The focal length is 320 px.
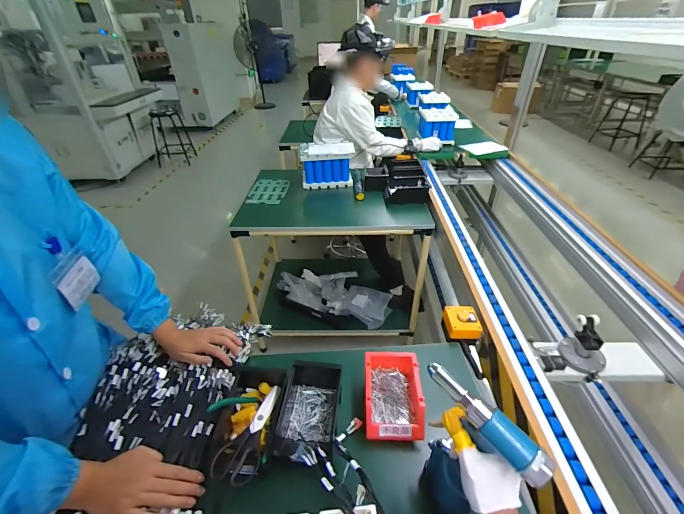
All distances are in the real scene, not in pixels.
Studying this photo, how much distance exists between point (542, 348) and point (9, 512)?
109.6cm

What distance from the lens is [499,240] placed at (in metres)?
1.975

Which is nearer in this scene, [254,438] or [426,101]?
[254,438]

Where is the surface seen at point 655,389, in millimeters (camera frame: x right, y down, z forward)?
(1349, 568, 1380)

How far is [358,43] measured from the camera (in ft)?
5.604

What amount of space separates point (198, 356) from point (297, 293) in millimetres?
1069

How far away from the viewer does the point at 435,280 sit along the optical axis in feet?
5.417

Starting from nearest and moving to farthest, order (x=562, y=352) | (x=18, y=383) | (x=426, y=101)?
(x=18, y=383), (x=562, y=352), (x=426, y=101)

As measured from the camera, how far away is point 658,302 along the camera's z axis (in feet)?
3.012

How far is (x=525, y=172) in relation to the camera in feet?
5.480

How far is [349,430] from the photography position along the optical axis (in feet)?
2.094

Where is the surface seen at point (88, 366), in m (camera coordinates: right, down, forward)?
(-0.491, 0.211, 0.622)

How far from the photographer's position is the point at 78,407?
0.633 m

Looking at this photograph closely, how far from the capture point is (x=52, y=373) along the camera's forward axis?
22.32 inches

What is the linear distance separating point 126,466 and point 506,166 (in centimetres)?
197.9

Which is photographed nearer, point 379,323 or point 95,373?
point 95,373

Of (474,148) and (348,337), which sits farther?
(474,148)

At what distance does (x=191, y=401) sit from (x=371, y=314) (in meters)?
1.151

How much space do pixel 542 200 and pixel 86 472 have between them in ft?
5.715

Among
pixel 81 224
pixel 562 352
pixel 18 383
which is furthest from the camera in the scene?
pixel 562 352

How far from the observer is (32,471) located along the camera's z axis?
1.465 feet

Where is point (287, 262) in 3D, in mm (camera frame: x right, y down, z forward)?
(-377, 35, 2203)

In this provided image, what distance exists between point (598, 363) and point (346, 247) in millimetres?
1768
